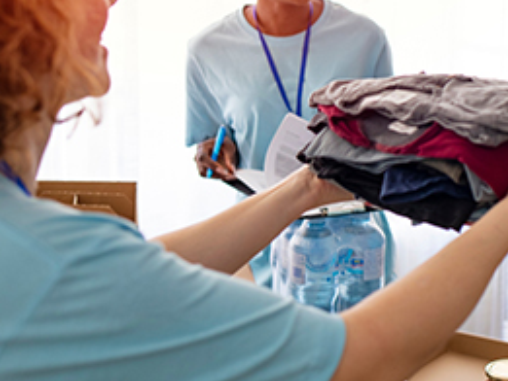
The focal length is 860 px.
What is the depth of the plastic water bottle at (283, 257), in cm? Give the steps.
Edge pixels: (298, 219), (285, 296)
Actual span ≈ 15.9 cm
Apparent span = √((298 − 285)² + (296 − 219)²) = 78 px
Depth = focal length × actual span / apparent span = 860 × 15.9 / 78 = 175.3 cm
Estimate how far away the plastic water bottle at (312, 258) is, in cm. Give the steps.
Edge pixels: (315, 217), (313, 307)
Actual span ≈ 17.2 cm
Apparent span = √((315 − 313)² + (307 − 217)²) = 90 px
Depth = focal length × actual span / apparent span = 860 × 17.2 / 90 = 164.4 cm
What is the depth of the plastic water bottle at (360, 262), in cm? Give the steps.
Edge pixels: (356, 213), (359, 302)
Actual span ≈ 17.7 cm
Apparent span = √((359 − 356)² + (302 − 213)²) = 89 px
Depth = focal length × actual span / apparent span = 860 × 17.7 / 89 = 171.0 cm
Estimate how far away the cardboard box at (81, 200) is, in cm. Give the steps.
Edge pixels: (36, 194), (136, 196)
Actual span ≈ 17.4 cm
Apparent span = √((136 − 36)² + (196 − 194)²) = 100 px
Depth = focal length × actual span / apparent span = 860 × 17.4 / 100 = 149.6 cm
